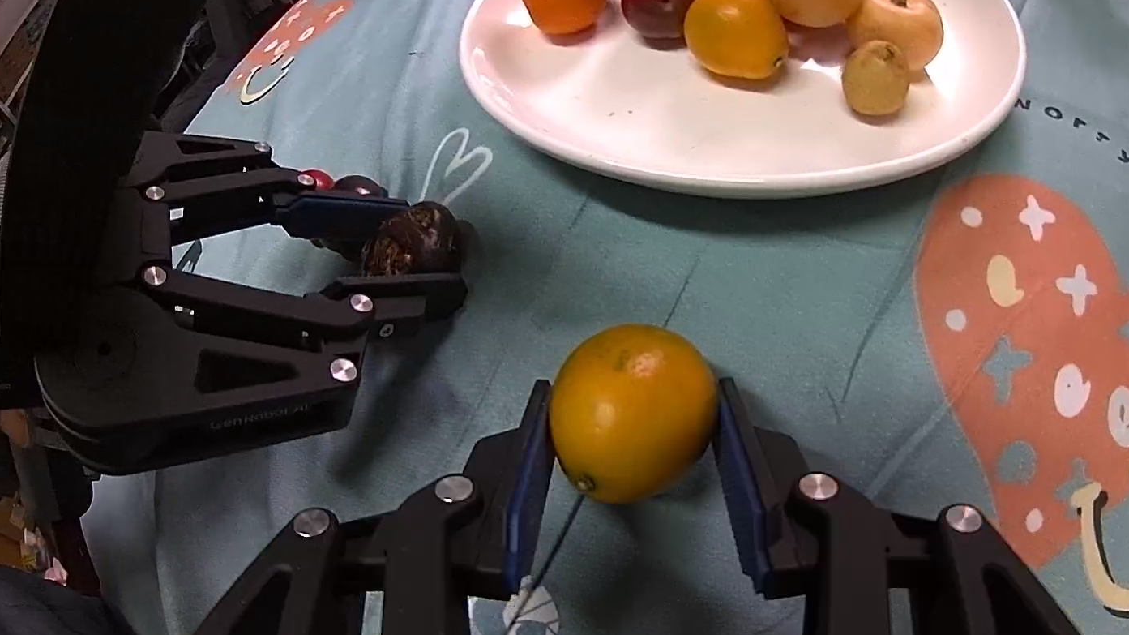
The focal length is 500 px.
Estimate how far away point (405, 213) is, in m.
0.169
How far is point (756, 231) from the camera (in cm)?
15.7
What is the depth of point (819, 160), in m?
0.158
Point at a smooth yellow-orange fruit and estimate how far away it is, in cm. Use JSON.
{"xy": [630, 410], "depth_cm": 9.4}
